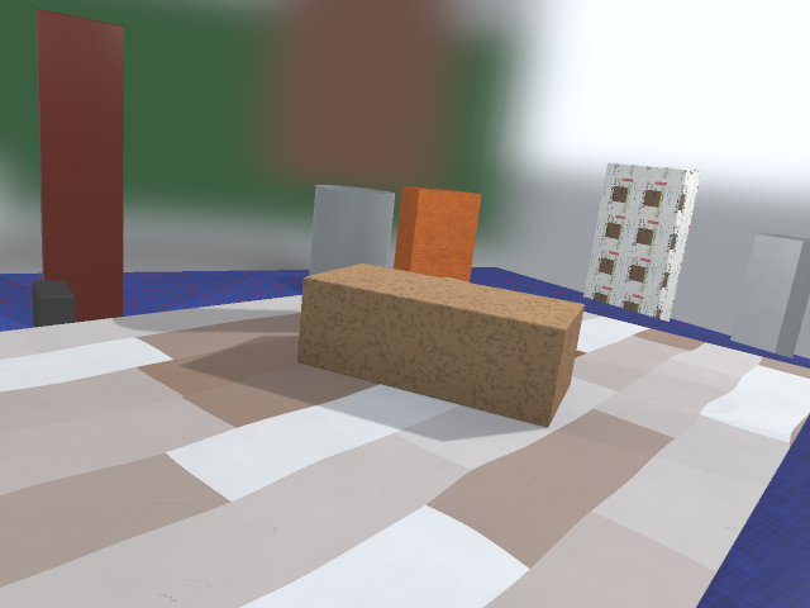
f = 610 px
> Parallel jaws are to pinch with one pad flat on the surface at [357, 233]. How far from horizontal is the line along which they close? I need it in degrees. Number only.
0
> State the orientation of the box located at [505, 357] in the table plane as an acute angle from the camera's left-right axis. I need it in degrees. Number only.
23
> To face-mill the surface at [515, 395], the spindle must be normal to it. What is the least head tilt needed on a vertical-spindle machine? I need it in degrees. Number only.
90
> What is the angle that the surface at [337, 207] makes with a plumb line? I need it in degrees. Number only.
0
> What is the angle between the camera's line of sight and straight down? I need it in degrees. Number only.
77
